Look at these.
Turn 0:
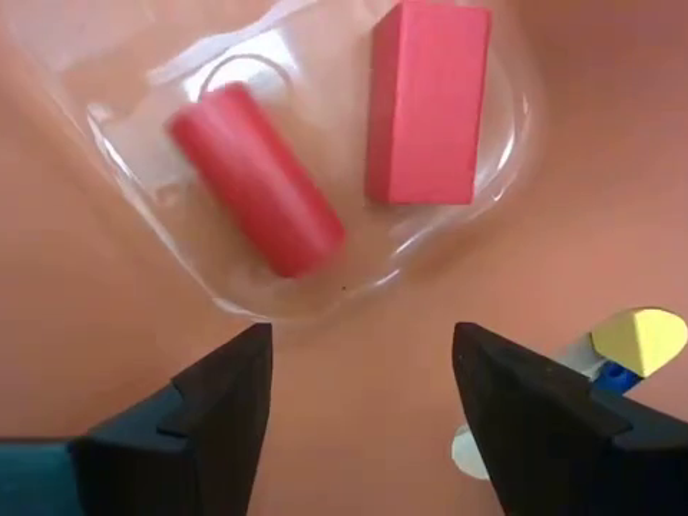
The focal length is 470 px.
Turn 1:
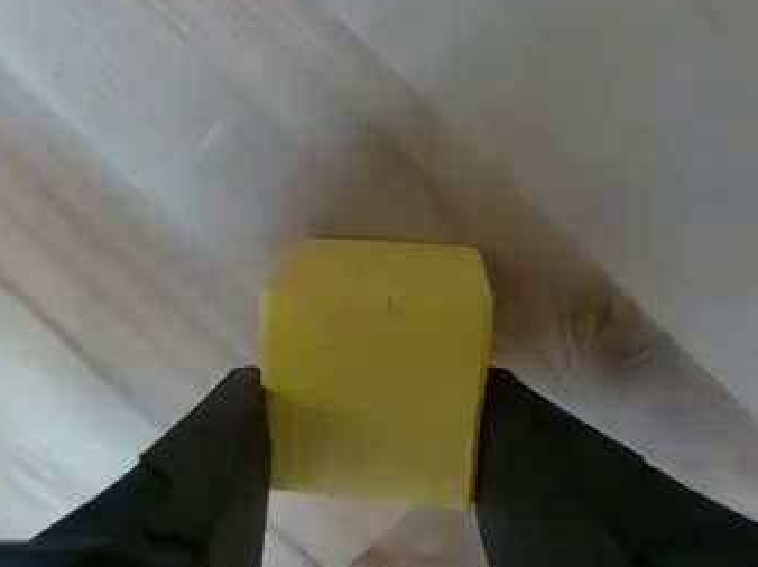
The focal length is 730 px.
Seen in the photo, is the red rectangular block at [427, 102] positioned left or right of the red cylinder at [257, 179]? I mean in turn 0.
right

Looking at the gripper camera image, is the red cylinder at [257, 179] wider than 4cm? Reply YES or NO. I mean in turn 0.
NO

